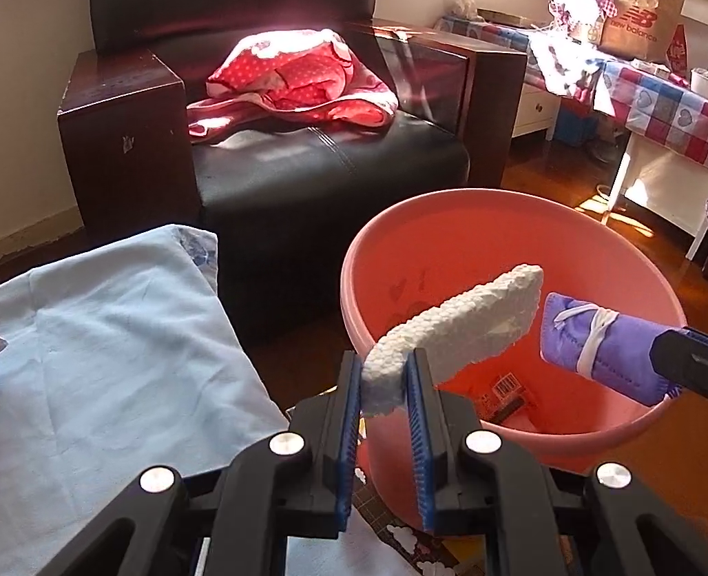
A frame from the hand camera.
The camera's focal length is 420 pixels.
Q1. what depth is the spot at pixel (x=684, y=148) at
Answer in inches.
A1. 37.7

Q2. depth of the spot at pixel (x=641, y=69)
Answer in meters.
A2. 1.036

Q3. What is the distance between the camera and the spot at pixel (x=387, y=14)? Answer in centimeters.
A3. 136.5

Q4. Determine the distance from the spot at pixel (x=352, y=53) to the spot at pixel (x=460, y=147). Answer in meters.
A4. 0.397

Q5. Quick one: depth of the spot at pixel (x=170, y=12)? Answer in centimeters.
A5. 78.9

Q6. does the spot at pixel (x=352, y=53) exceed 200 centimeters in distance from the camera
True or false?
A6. false

